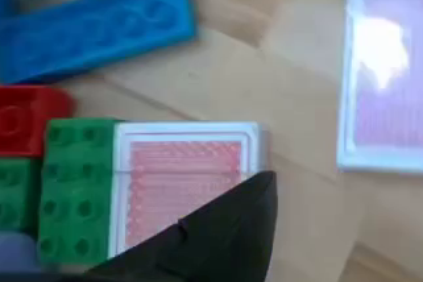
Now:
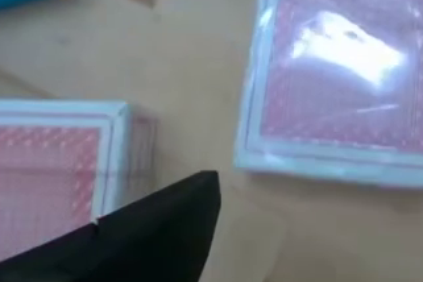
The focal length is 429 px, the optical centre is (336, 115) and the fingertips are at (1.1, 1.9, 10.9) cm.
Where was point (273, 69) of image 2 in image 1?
[359, 96]
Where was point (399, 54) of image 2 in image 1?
out of view
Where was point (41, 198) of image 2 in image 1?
[204, 190]
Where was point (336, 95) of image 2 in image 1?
[404, 112]
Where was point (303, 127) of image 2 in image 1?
[383, 136]
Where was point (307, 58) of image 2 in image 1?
[383, 88]
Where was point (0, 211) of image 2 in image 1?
[177, 200]
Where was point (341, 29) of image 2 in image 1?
[406, 66]
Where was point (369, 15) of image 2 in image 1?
out of view
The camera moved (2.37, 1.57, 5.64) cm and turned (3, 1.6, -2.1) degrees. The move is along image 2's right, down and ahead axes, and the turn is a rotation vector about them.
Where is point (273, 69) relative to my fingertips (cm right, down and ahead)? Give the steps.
In image 1: (359, 96)
Lens distortion: small
Corrected for the turn = (359, 96) rotated by (-3, -1.6, 2.1) degrees = (347, 119)
Parallax in x = 347 - 273 = 74 px
Pixels from centre = 347 - 336 = 11 px
Depth = (focal length * move right - pixels from centre * move ahead) / parallax = (429 * 2.37 - 11 * 5.64) / 74 = (1016.73 - 62.04) / 74 = 954.69 / 74 = 12.9 cm
Right of the camera = (x - centre x) * depth / focal length = (273 - 336) * 12.9 / 429 = -1.9 cm
Down from the camera = (y - centre y) * depth / focal length = (69 - 115) * 12.9 / 429 = -1.4 cm
From the fingertips = (right, down, depth) - fingertips = (-1.9, -1.4, 12.9) - (1.1, 1.9, 10.9) = (-3.0, -3.3, 2.0) cm
Between the fingers? no
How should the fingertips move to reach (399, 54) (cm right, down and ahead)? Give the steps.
In image 1: out of view, so can't triangulate
Depth by eye ≈ 12.7 cm
Right of the camera = (x - centre x) * depth / focal length = (399 - 336) * 12.7 / 429 = 1.9 cm
Down from the camera = (y - centre y) * depth / focal length = (54 - 115) * 12.7 / 429 = -1.8 cm
From the fingertips = (right, down, depth) - fingertips = (1.9, -1.8, 12.7) - (1.1, 1.9, 10.9) = (0.8, -3.7, 1.8) cm
Between the fingers? no
